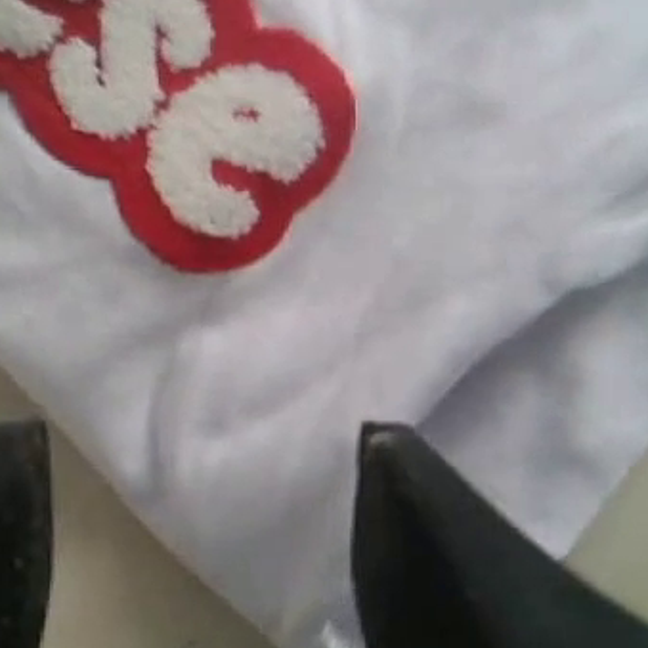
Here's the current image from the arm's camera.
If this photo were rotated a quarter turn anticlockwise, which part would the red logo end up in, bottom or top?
Bottom
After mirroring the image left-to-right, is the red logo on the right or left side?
Right
